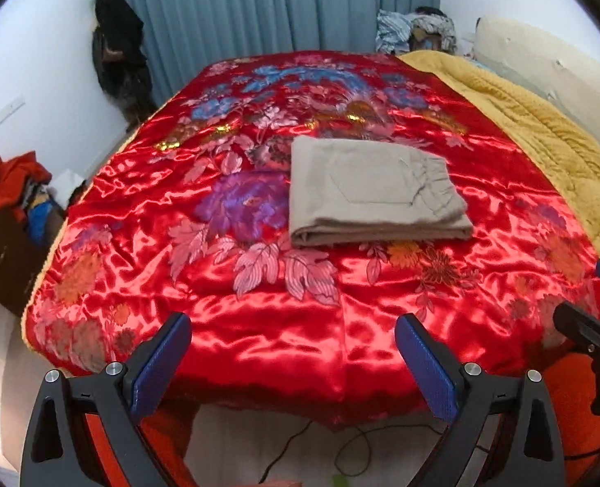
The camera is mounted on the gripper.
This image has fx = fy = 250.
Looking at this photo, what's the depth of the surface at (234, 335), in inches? 10.1 in
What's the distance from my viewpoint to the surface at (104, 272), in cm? 32.6 cm
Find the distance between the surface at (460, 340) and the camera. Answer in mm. 233 mm
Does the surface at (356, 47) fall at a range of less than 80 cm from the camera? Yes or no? no
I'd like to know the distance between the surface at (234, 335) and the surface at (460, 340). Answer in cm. 25.8 cm
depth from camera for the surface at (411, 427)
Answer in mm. 510 mm
